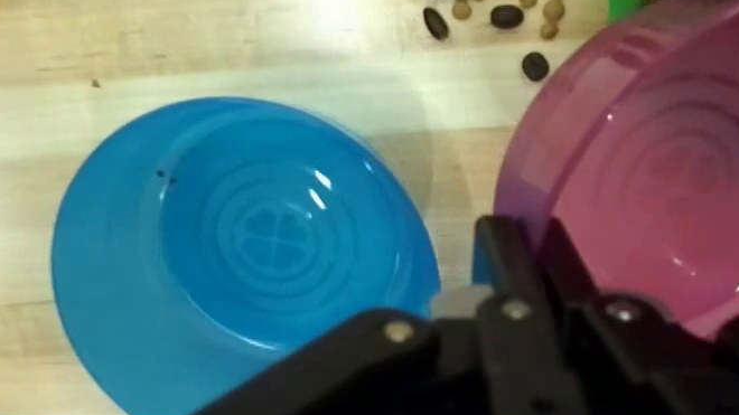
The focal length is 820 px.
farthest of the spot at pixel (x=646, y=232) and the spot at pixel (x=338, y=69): the spot at pixel (x=338, y=69)
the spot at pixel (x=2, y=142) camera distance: 0.29 m
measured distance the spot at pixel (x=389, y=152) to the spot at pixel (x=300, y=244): 0.05 m
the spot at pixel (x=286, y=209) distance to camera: 0.28 m
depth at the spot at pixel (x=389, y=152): 0.27 m
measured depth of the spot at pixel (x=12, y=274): 0.31 m
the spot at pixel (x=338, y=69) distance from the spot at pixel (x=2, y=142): 0.13 m
